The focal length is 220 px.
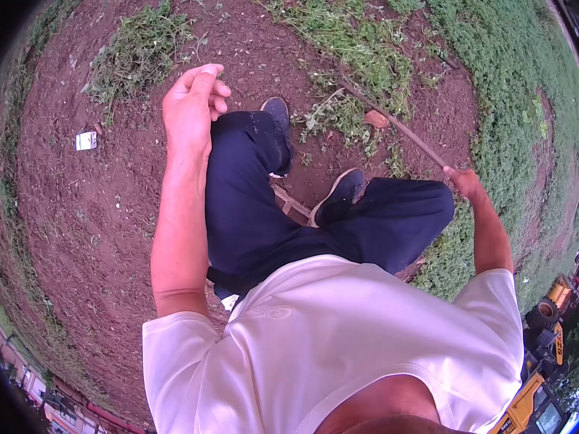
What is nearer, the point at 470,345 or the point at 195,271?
the point at 470,345

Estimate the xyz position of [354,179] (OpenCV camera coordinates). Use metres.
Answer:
(0.232, -0.133, 0.760)

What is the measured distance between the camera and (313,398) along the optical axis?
0.137m

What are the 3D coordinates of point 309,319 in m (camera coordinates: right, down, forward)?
(0.020, 0.114, 0.226)

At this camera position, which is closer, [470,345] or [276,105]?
[470,345]

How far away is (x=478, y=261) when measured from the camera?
1.064 ft

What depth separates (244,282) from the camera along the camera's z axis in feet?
1.379

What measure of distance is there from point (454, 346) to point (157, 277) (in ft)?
1.253

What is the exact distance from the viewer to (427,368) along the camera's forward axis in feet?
0.434

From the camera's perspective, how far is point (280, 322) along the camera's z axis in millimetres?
224

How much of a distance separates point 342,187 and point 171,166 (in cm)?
61.1

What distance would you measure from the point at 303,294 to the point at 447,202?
1.212 ft

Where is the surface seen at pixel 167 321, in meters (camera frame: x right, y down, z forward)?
(-0.160, 0.134, 0.233)

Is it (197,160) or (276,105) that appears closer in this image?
(197,160)

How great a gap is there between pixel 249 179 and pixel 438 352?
0.326 meters

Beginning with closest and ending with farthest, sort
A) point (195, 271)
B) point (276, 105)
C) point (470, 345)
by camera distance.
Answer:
point (470, 345) → point (195, 271) → point (276, 105)

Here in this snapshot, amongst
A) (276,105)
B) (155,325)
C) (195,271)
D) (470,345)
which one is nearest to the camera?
(470,345)

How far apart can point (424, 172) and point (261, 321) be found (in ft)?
3.091

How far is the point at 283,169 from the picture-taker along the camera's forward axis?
0.690 m

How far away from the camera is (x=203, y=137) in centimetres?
23.0

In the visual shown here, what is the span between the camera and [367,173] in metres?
0.794

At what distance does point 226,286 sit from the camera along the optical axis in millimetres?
435

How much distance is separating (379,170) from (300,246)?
56.5 cm
